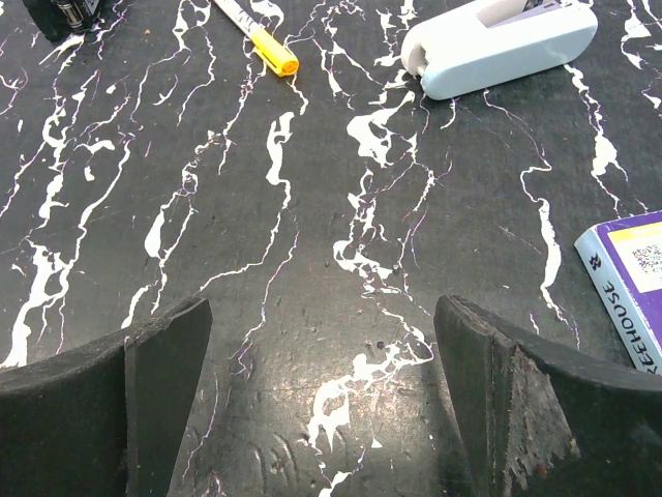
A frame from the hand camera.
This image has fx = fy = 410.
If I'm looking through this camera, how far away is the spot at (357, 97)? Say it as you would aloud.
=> twenty-five centimetres
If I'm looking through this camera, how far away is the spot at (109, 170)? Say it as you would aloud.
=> twenty-three centimetres
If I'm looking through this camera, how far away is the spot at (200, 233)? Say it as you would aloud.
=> twenty-one centimetres
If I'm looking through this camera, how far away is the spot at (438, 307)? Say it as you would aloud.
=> fifteen centimetres
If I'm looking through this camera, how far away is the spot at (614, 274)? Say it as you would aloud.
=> seventeen centimetres
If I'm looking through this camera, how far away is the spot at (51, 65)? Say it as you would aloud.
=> twenty-eight centimetres
